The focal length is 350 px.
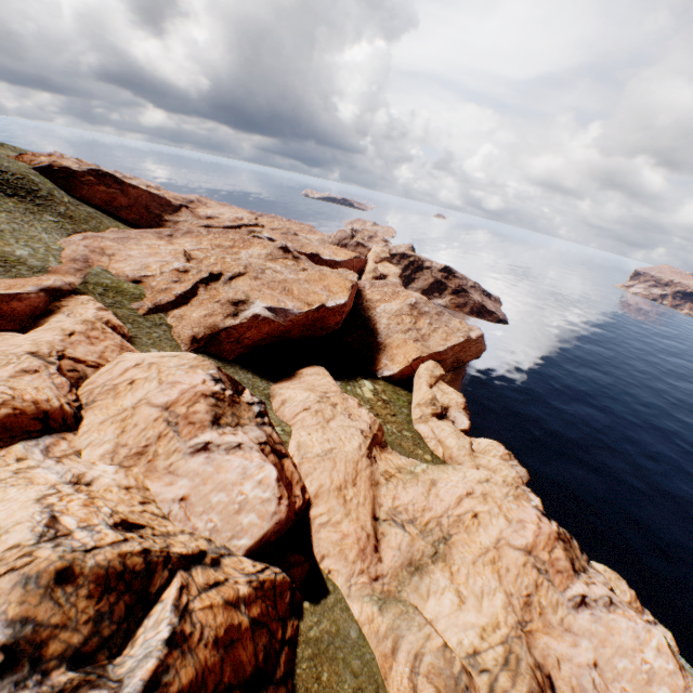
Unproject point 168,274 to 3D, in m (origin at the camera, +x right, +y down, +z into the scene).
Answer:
(-22.55, -9.12, 43.88)

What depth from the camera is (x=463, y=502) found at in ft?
83.7

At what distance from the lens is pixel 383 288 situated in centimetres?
7194

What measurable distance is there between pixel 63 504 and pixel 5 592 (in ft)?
13.8

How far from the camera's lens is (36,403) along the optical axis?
63.7 feet

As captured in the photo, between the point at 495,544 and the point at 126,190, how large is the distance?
78266 mm

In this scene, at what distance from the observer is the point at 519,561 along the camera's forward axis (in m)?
22.8

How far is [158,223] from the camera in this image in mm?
69000

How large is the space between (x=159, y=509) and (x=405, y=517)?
16.4m

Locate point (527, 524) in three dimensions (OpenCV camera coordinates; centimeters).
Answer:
(1269, 1246, 2423)

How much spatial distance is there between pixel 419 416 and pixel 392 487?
1685 centimetres

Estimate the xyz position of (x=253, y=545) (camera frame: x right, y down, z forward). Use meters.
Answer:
(-4.92, 10.56, 18.42)

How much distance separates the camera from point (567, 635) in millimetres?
20562

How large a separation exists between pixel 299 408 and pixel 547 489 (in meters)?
31.6

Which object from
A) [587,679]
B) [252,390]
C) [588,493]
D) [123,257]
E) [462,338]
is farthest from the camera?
[462,338]

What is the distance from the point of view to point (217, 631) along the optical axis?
1248cm

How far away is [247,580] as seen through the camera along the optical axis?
15.7 metres

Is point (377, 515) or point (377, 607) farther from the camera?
point (377, 515)

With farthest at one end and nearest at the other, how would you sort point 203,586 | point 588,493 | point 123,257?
1. point 123,257
2. point 588,493
3. point 203,586

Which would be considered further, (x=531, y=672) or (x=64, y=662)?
(x=531, y=672)

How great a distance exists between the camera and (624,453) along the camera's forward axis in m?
51.3

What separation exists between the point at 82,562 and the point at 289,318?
33.1 meters

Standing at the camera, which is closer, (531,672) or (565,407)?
(531,672)
